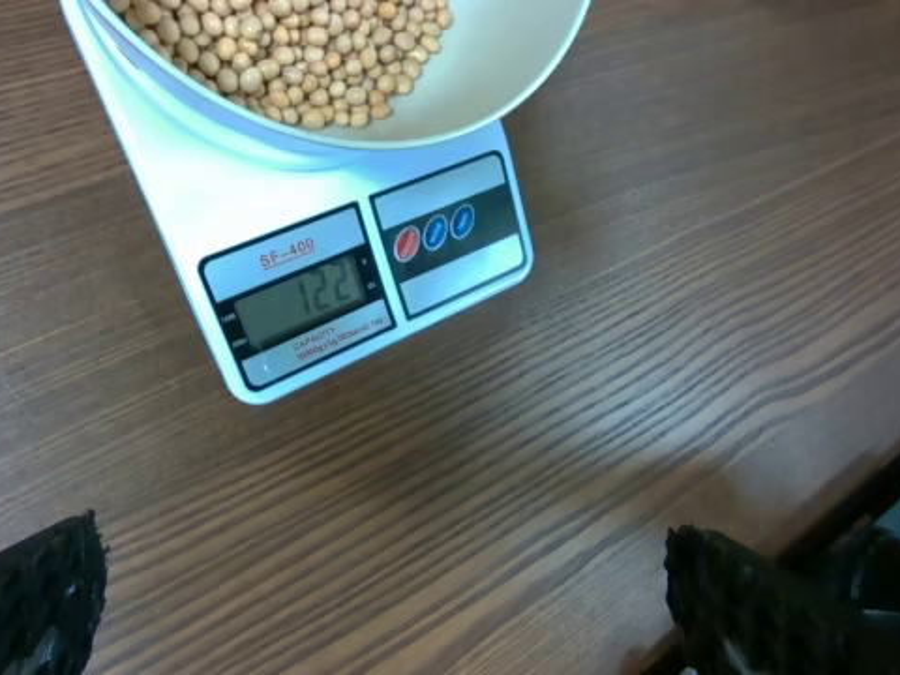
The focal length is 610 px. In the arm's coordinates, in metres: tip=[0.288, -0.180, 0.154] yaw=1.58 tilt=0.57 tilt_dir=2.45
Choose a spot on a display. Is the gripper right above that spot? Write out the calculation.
Display: pixel (289, 308)
Going straight down, the gripper lands at: (241, 408)
Gap right in the picture ≈ 0.016 m
Gap up in the picture ≈ 0.041 m
Picture right, in the arm's axes = (cos(yaw), sin(yaw)) = (cos(1.58), sin(1.58)) = (-0.009, 1.000)
Picture up, in the arm's axes = (-sin(yaw), cos(yaw)) = (-1.000, -0.009)
Move = gap right × picture right + gap up × picture up = 0.016 × (-0.009, 1.000) + 0.041 × (-1.000, -0.009) = (-0.041, 0.016) m
New position = tip + move = (0.288, -0.180) + (-0.041, 0.016) = (0.247, -0.164) m
Length of the move = √((-0.041)² + 0.016²) = 0.044 m
Lined up (within 0.02 m)? 0.044 ≥ 0.02, so no
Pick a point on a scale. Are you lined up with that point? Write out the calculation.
Scale: pixel (338, 246)
Going straight down, the gripper lands at: (241, 408)
Gap right in the picture ≈ 0.036 m
Gap up in the picture ≈ 0.066 m
Picture right, in the arm's axes = (cos(yaw), sin(yaw)) = (cos(1.58), sin(1.58)) = (-0.009, 1.000)
Picture up, in the arm's axes = (-sin(yaw), cos(yaw)) = (-1.000, -0.009)
Move = gap right × picture right + gap up × picture up = 0.036 × (-0.009, 1.000) + 0.066 × (-1.000, -0.009) = (-0.066, 0.035) m
New position = tip + move = (0.288, -0.180) + (-0.066, 0.035) = (0.222, -0.145) m
Length of the move = √((-0.066)² + 0.035²) = 0.075 m
Lined up (within 0.02 m)? 0.075 ≥ 0.02, so no
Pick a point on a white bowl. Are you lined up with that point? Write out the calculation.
White bowl: pixel (509, 36)
Going straight down, the gripper lands at: (241, 408)
Gap right in the picture ≈ 0.078 m
Gap up in the picture ≈ 0.132 m
Picture right, in the arm's axes = (cos(yaw), sin(yaw)) = (cos(1.58), sin(1.58)) = (-0.009, 1.000)
Picture up, in the arm's axes = (-sin(yaw), cos(yaw)) = (-1.000, -0.009)
Move = gap right × picture right + gap up × picture up = 0.078 × (-0.009, 1.000) + 0.132 × (-1.000, -0.009) = (-0.133, 0.077) m
New position = tip + move = (0.288, -0.180) + (-0.133, 0.077) = (0.155, -0.103) m
Length of the move = √((-0.133)² + 0.077²) = 0.154 m
Lined up (within 0.02 m)? 0.154 ≥ 0.02, so no
